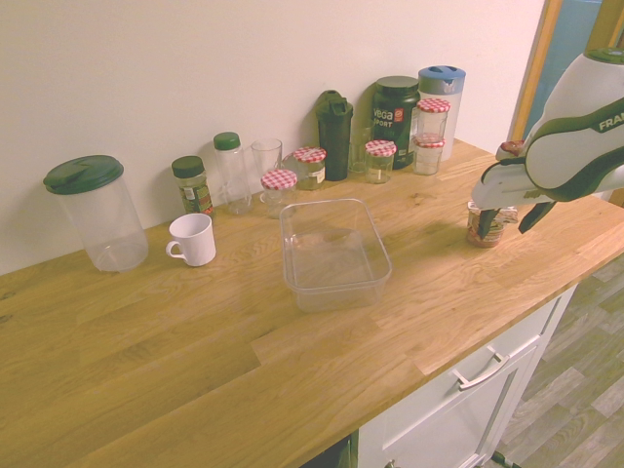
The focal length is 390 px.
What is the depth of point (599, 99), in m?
0.49
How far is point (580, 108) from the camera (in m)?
0.51
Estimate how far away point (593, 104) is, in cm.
49.6
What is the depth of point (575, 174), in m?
0.44
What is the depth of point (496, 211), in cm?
67.6
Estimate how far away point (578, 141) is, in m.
0.43
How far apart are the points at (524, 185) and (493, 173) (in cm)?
6.3
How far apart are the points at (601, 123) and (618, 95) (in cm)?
11.3
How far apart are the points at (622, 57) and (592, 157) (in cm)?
16.5
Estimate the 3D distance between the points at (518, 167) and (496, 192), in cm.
4.9
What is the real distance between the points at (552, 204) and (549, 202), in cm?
1.1
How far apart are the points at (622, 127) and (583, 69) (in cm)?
14.4
